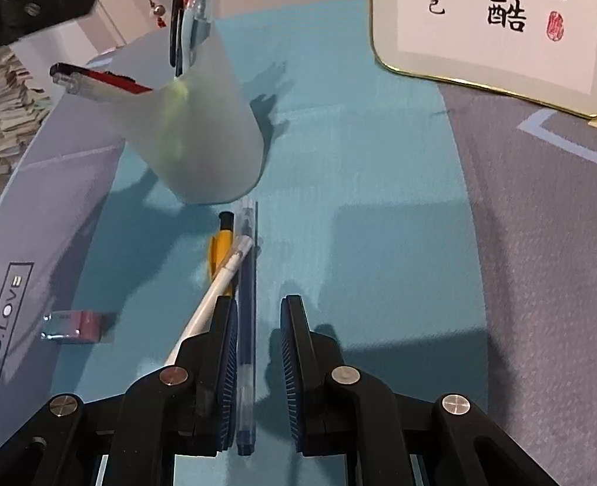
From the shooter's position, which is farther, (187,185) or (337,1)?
(337,1)

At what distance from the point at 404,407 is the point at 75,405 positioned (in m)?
0.073

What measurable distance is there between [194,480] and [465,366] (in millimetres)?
140

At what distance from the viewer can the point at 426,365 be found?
155mm

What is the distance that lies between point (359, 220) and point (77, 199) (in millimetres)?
226

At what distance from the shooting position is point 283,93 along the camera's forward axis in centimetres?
26.0

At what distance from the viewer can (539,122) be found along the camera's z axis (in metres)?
0.196

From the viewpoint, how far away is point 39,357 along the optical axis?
0.196 m

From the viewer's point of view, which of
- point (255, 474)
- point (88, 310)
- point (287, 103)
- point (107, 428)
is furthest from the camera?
point (287, 103)

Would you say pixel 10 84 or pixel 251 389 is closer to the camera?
pixel 251 389

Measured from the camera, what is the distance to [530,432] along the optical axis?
4.95 inches

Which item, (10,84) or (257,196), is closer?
(257,196)

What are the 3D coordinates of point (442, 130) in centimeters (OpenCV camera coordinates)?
(9.4, -6.9, 21.2)

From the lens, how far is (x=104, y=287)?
0.213 meters

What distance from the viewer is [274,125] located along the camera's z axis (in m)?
0.245

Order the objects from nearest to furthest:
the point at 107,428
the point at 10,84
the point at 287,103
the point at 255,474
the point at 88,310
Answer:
1. the point at 107,428
2. the point at 255,474
3. the point at 88,310
4. the point at 287,103
5. the point at 10,84

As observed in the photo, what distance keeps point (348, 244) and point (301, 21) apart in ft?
0.808

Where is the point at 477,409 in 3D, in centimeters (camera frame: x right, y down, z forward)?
(4.1, 3.8, 6.8)

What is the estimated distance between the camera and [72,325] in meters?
0.192

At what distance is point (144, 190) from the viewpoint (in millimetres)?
245

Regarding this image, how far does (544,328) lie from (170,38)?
0.246m

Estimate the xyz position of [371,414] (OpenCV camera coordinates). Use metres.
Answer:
(0.016, 0.035, 0.068)

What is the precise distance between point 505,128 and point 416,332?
0.473 feet
